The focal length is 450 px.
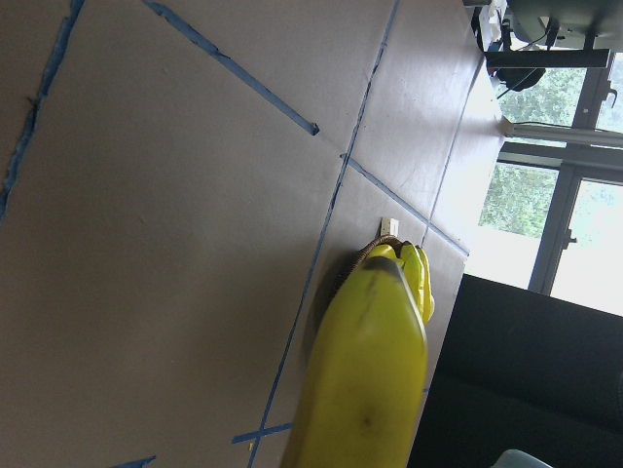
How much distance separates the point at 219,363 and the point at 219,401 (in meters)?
0.050

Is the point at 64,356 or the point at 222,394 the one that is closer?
the point at 64,356

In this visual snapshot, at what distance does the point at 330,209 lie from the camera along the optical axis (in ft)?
2.074

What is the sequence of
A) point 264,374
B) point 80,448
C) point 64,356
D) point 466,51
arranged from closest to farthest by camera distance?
point 64,356 → point 80,448 → point 264,374 → point 466,51

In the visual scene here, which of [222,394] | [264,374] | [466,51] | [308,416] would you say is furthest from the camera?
[466,51]

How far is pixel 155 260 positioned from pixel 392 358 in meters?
0.327

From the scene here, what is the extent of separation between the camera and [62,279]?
0.341 metres

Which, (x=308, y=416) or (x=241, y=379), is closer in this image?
(x=308, y=416)

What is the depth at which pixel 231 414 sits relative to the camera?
0.549m

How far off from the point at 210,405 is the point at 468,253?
982 mm

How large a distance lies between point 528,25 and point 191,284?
41.19 inches

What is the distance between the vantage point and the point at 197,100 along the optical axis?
40.6 centimetres

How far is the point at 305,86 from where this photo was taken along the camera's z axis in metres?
0.525

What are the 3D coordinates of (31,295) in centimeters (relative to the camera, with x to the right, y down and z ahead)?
(-20.1, 4.3, 32.4)

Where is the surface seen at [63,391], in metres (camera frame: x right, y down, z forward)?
(-0.199, 0.124, 0.361)

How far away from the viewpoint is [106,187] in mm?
353

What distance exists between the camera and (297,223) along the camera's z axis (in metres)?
0.574

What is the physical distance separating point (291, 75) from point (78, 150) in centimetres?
25.5

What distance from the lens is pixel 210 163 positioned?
17.12 inches

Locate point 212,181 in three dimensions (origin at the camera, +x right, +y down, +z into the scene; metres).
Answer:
(-0.097, -0.053, 0.443)

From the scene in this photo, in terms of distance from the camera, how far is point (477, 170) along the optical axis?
3.915ft

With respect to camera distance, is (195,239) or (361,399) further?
(195,239)

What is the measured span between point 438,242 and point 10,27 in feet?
3.053
